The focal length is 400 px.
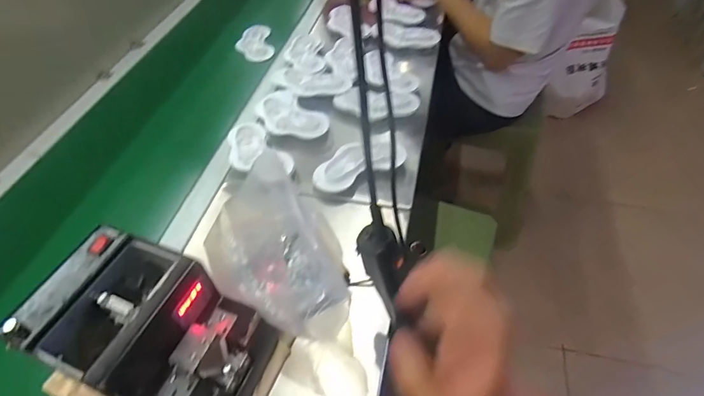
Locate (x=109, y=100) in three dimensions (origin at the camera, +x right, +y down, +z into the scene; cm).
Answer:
(-48.1, -19.4, 80.5)

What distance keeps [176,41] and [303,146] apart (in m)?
0.523

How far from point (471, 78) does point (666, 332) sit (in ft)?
3.529

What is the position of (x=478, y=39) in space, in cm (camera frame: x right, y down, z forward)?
(30.6, -38.2, 97.5)

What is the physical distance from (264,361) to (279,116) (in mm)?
428

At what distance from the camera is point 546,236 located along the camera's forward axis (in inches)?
55.32

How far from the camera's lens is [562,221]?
1351mm

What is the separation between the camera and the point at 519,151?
4.300 ft

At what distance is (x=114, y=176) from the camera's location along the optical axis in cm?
71.6

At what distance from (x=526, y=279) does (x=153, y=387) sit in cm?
140.1

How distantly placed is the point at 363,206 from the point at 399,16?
1.943 ft

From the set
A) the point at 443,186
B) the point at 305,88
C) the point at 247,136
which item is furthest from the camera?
the point at 443,186

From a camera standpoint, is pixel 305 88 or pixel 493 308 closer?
pixel 493 308

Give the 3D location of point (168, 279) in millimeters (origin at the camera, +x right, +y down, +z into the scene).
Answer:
(-165, 74, 365)

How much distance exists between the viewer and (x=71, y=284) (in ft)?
1.180

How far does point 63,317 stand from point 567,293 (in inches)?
59.01

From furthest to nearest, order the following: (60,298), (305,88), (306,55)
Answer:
(306,55) → (305,88) → (60,298)

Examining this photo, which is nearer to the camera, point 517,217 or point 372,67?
point 372,67

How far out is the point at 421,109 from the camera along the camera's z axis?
743 millimetres

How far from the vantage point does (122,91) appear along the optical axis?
0.825 m

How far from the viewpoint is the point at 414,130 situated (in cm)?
71.0

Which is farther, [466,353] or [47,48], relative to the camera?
[47,48]

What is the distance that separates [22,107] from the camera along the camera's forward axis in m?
1.037
